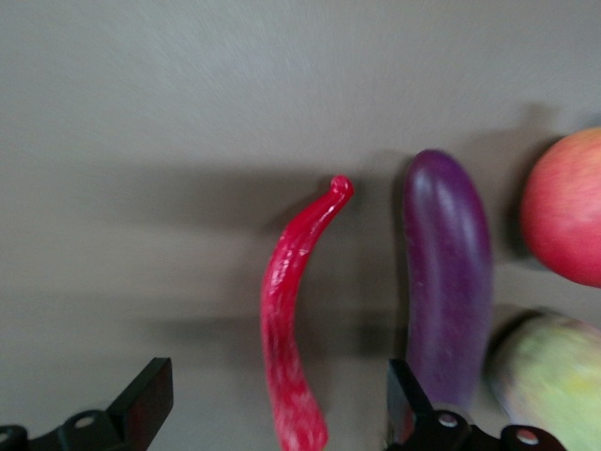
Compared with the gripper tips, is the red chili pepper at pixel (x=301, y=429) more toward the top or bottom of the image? Bottom.
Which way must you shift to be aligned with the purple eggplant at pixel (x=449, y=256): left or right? right
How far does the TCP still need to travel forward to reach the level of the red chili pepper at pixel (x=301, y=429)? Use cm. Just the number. 2.9
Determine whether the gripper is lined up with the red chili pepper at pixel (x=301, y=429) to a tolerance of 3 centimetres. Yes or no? No.
